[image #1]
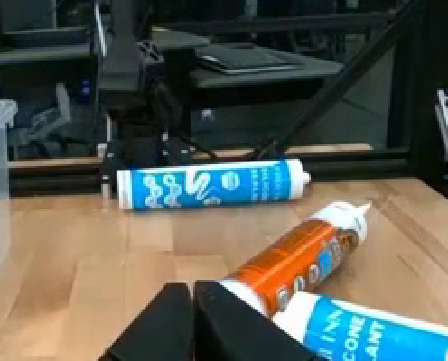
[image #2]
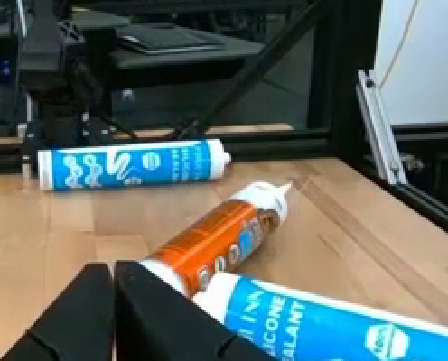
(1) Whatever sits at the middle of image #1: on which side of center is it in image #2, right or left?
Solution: left
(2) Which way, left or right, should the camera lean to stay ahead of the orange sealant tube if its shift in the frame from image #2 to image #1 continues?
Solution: right
